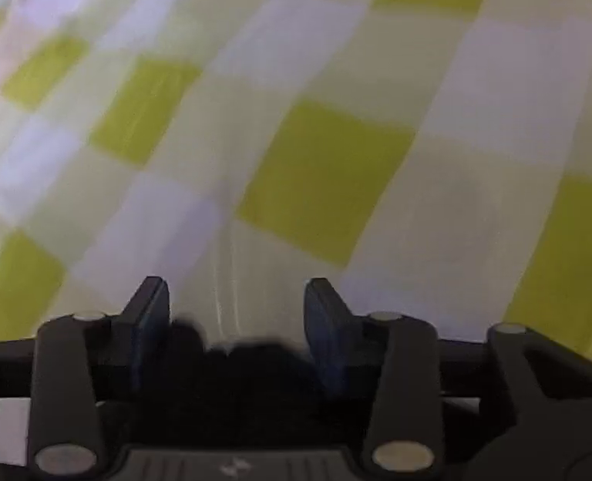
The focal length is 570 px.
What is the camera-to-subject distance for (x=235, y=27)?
266 millimetres

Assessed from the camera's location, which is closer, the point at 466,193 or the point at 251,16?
the point at 466,193

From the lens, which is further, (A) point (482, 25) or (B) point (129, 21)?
(B) point (129, 21)

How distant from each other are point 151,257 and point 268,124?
0.070m

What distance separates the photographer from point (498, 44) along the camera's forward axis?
197 mm

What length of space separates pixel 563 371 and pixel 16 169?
0.962 feet

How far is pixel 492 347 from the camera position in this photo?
3.30 inches

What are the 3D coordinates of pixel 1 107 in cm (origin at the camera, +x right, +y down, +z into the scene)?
(-18.7, -8.1, 32.4)

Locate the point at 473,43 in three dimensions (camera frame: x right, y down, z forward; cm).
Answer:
(6.9, -7.3, 20.3)

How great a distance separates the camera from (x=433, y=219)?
18.1 cm

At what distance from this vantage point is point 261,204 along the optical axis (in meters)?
0.211

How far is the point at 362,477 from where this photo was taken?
6.1 centimetres

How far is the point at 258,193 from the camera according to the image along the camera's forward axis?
21.3cm

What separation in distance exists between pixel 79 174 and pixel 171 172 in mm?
59

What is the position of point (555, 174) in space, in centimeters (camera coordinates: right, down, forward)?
(8.2, -1.8, 16.7)

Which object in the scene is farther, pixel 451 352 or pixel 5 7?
pixel 5 7

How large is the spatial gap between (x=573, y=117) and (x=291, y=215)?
0.103 m

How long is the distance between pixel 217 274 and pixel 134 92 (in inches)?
4.88

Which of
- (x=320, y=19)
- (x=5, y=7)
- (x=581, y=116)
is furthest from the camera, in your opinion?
(x=5, y=7)

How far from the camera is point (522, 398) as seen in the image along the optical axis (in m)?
0.070

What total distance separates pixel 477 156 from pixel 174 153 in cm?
12.8

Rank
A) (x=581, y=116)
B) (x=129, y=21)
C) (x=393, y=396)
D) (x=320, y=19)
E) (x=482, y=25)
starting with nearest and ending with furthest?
(x=393, y=396) → (x=581, y=116) → (x=482, y=25) → (x=320, y=19) → (x=129, y=21)

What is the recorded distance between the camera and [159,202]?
0.232 m
